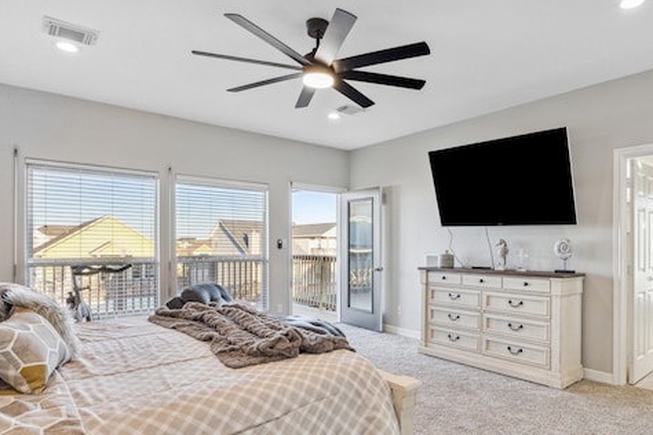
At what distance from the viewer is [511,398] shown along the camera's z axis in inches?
122

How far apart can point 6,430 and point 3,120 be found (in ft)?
12.5

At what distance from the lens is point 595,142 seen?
3.62m

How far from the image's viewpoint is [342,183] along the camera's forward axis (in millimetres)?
6410

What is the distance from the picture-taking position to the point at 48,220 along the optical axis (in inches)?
171

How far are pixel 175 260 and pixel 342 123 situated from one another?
2490mm

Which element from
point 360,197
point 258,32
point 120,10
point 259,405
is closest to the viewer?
point 259,405

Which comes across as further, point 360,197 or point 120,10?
point 360,197

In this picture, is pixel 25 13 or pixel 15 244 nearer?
pixel 25 13

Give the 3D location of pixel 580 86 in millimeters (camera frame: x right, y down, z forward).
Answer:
(2338, -1206, 3688)

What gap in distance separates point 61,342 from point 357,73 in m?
2.15

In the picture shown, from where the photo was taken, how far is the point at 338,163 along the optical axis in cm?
640

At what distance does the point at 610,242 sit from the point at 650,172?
3.10 ft

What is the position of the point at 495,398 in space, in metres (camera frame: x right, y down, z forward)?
(1.35, 1.45, 3.12)

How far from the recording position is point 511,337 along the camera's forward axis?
12.1 feet

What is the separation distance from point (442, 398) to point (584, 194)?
229cm

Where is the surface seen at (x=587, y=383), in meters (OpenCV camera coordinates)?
(2.33, 1.48, 3.41)

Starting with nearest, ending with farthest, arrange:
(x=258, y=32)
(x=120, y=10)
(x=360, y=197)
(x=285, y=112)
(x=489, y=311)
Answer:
1. (x=258, y=32)
2. (x=120, y=10)
3. (x=489, y=311)
4. (x=285, y=112)
5. (x=360, y=197)

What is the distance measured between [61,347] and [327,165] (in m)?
4.74

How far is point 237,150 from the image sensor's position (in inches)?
212

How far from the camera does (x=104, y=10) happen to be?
2801 mm

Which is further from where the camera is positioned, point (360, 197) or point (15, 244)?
point (360, 197)

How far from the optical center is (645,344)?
3.56 meters
